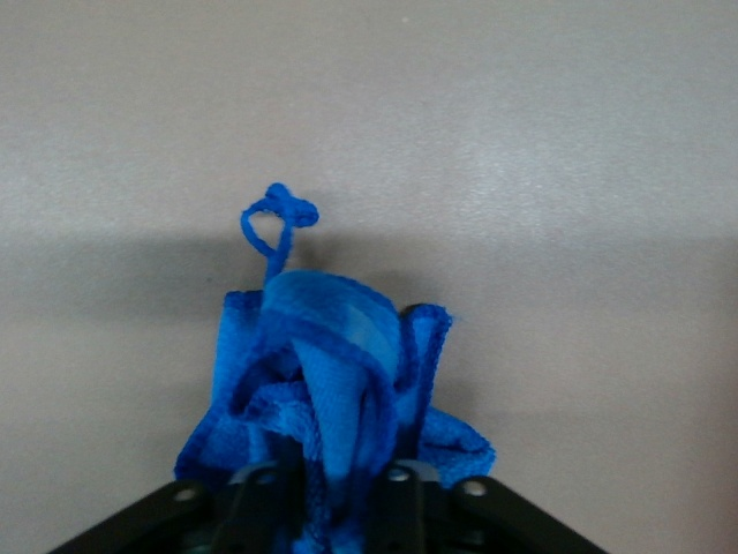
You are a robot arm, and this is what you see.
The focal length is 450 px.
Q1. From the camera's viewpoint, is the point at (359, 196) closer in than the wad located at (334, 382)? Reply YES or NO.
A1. NO

